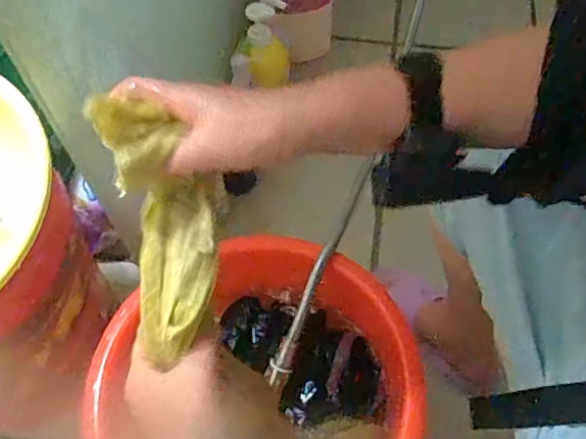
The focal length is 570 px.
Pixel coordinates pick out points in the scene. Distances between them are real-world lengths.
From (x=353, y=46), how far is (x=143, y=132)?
0.911 m

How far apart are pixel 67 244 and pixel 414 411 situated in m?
0.435

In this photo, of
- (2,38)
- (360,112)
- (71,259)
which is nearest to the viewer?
(360,112)

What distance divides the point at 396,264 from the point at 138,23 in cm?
57.2

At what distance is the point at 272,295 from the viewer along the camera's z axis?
2.143 ft

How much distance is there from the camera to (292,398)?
1.995ft

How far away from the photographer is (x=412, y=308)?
2.829 ft

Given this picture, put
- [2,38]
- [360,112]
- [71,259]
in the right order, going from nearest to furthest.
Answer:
[360,112], [71,259], [2,38]

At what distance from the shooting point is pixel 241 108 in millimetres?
364

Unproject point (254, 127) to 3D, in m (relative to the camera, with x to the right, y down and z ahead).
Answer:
(-0.023, -0.057, 0.351)

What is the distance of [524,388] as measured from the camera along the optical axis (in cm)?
50.0

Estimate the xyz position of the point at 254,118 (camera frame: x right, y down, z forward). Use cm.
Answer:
(-2.4, -6.2, 35.6)

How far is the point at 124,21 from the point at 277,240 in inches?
20.72

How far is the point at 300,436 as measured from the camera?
0.593 meters

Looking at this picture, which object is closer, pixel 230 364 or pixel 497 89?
pixel 497 89

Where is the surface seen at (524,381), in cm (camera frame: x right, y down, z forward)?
(19.9, 13.9, 49.5)

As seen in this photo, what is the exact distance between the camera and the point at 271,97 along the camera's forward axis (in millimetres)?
363

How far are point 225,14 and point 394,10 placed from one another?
389 millimetres

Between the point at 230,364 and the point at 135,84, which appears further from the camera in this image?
the point at 230,364

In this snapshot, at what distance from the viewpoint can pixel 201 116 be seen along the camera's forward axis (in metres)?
0.365

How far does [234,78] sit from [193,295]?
0.607 meters

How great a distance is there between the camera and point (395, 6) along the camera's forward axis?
120.8 cm

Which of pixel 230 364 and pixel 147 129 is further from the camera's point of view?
pixel 230 364
